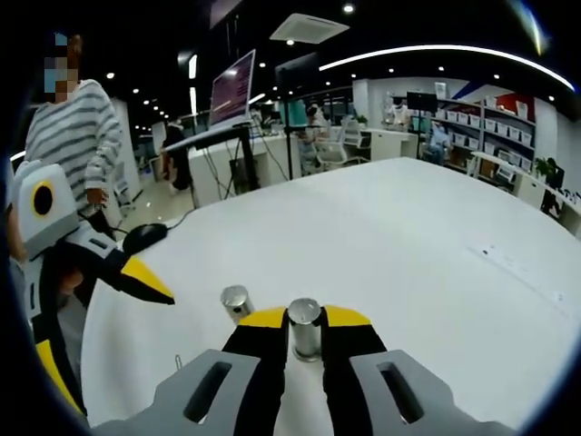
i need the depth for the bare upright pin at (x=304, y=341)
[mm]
Close to 116 millimeters.

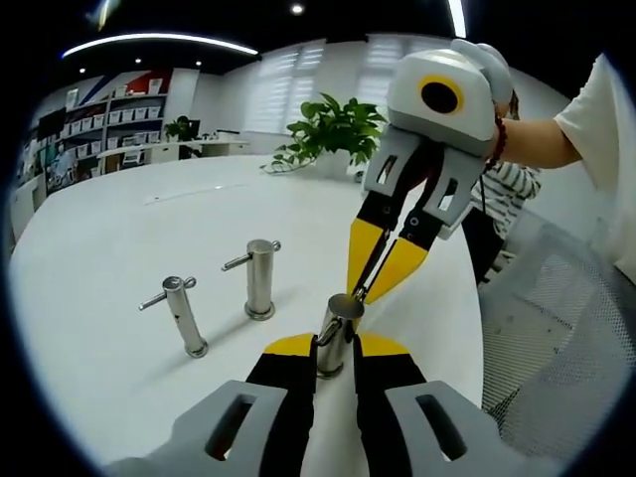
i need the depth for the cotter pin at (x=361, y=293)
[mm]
Close to 127 millimeters.

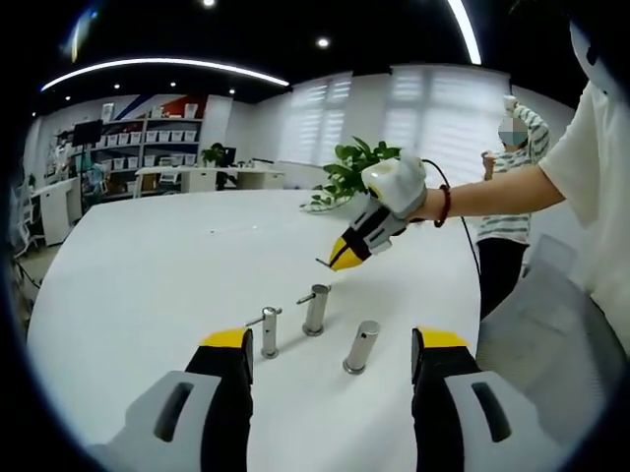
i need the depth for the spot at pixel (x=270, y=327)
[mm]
Close to 179 millimeters.

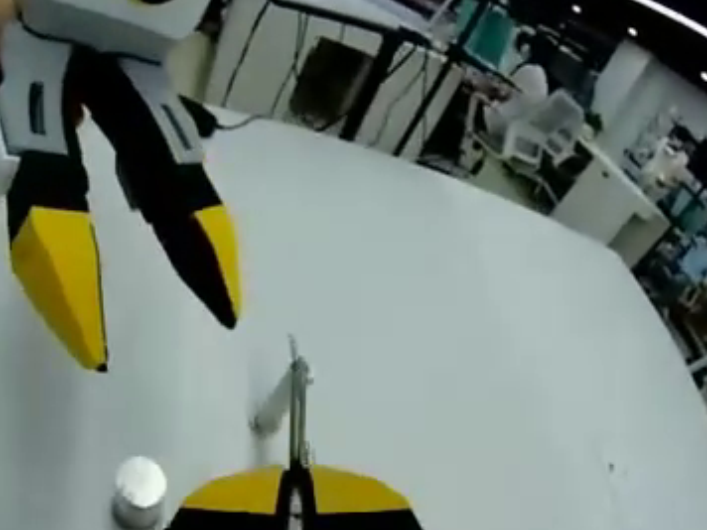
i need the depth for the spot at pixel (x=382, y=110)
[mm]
Close to 2056 millimeters.

